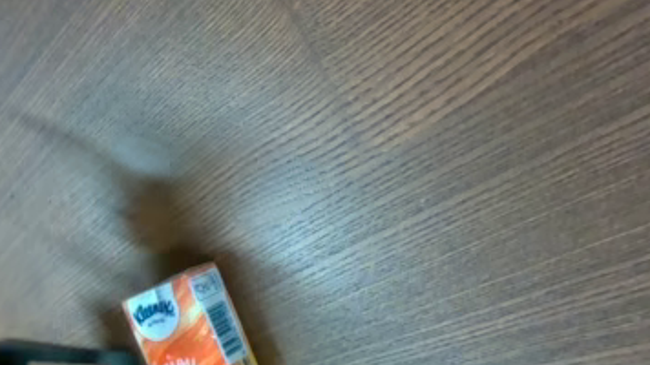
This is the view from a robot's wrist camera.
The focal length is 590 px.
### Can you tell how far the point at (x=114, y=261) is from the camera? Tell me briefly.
I'd estimate 32.6 cm.

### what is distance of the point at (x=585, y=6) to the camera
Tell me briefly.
19.5 cm, roughly.

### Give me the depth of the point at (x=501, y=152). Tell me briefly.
Roughly 21.6 cm from the viewpoint.

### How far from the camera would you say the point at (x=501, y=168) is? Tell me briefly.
That's 21.7 cm.

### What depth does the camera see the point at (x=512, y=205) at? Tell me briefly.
It's 21.7 cm away.

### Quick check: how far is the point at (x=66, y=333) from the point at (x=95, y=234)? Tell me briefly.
Around 8.3 cm, point to point.

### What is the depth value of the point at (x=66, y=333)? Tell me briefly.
About 36.3 cm.

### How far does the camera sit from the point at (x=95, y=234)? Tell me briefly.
32.9 cm.

